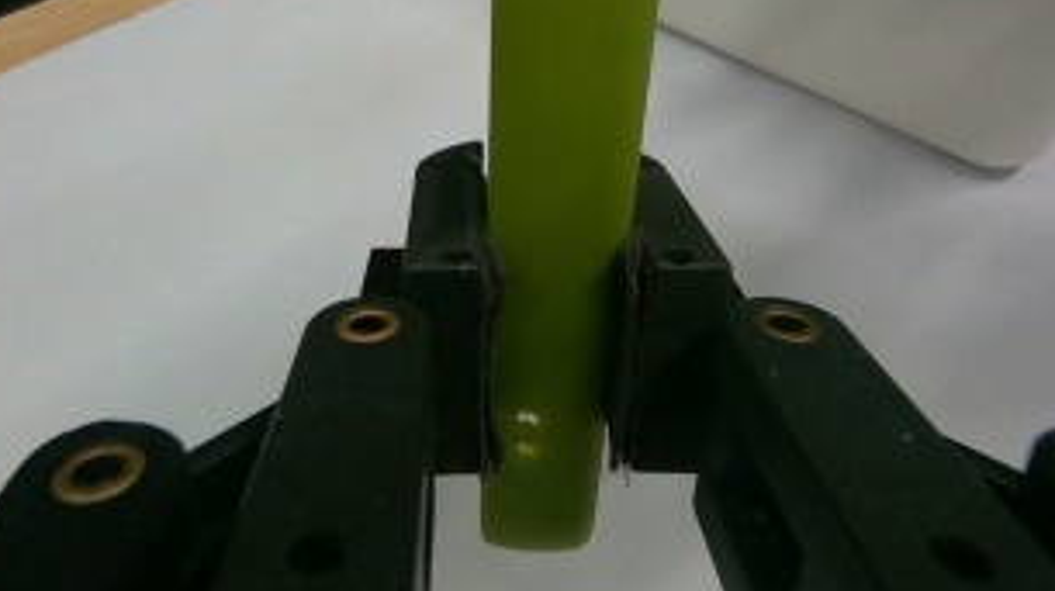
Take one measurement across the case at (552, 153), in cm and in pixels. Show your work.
Physical span: about 1.6 cm
Edges: (488, 146), (636, 163)
Apparent span = sqrt((636 - 488)^2 + (163 - 146)^2) = 149 px
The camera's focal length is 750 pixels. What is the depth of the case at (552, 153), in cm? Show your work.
Depth = focal length * physical span / apparent span = 750 * 1.6 / 149 = 8.1 cm
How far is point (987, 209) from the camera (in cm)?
26.8
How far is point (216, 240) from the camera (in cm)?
27.5
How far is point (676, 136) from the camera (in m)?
0.304
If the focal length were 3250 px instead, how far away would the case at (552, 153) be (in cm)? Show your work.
Depth = focal length * physical span / apparent span = 3250 * 1.6 / 149 = 34.9 cm
